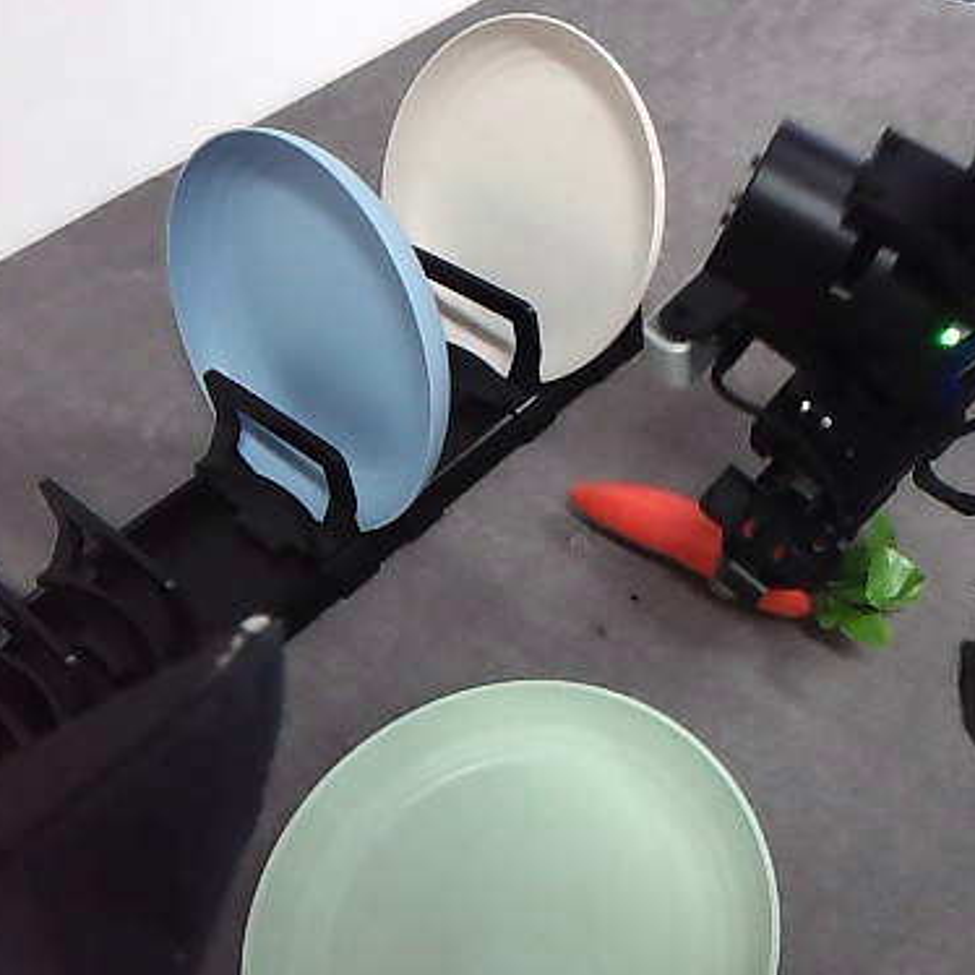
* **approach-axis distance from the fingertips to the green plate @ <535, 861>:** 27.7 cm
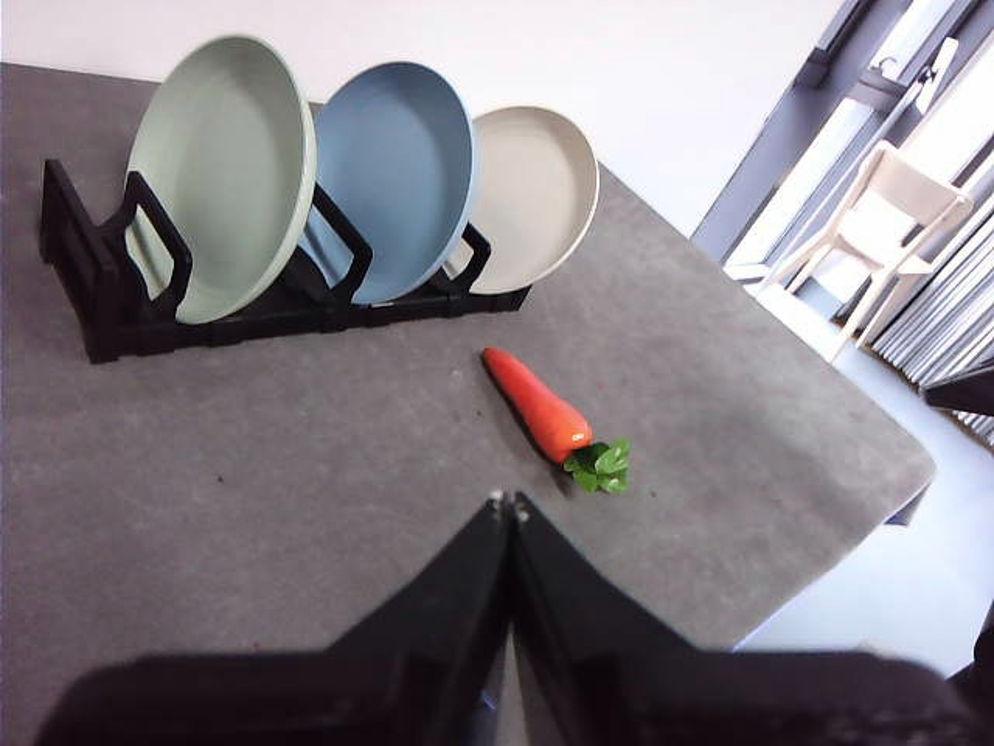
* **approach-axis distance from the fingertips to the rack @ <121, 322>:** 33.2 cm
